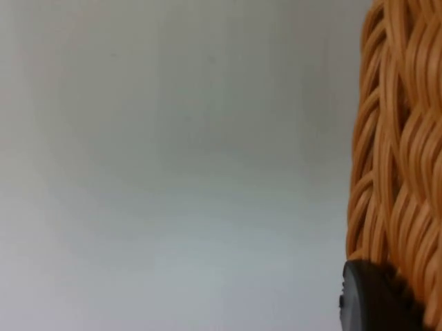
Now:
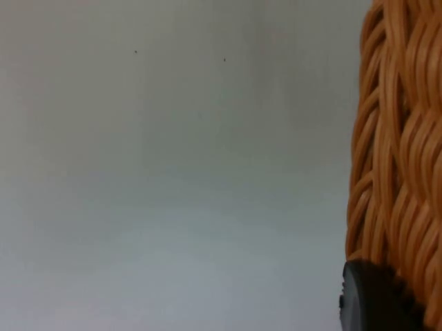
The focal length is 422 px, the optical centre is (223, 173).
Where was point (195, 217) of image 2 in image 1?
[190, 226]
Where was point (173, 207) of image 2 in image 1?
[167, 216]
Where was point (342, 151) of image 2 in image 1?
[348, 153]
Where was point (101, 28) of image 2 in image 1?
[86, 33]
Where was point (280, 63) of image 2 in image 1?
[279, 63]
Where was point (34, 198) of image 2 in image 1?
[20, 210]
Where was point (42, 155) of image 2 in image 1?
[28, 166]
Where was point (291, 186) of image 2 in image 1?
[292, 191]
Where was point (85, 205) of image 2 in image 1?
[74, 217]
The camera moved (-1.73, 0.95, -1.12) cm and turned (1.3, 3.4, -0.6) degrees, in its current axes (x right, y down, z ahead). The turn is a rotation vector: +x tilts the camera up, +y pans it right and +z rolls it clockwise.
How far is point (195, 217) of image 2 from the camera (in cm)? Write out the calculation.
Same point in image 1: (190, 226)
Lens distortion: small
Corrected for the turn = (190, 226) rotated by (-1.3, -3.4, 0.6) degrees = (164, 236)
Parallax in x = 164 - 195 = -31 px
Pixels from centre = 164 - 223 = -59 px
Depth = (focal length * move right - pixels from centre * move ahead) / parallax = (422 * (-1.73) - (-59) * (-1.12)) / (-31) = (-730.06 - 66.08) / (-31) = -796.14 / (-31) = 25.7 cm
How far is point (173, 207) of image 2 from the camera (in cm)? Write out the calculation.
Same point in image 1: (167, 216)
Lens distortion: small
Corrected for the turn = (167, 216) rotated by (-1.3, -3.4, 0.6) degrees = (141, 225)
Parallax in x = 141 - 173 = -32 px
Pixels from centre = 141 - 223 = -82 px
Depth = (focal length * move right - pixels from centre * move ahead) / parallax = (422 * (-1.73) - (-82) * (-1.12)) / (-32) = (-730.06 - 91.84) / (-32) = -821.9 / (-32) = 25.7 cm
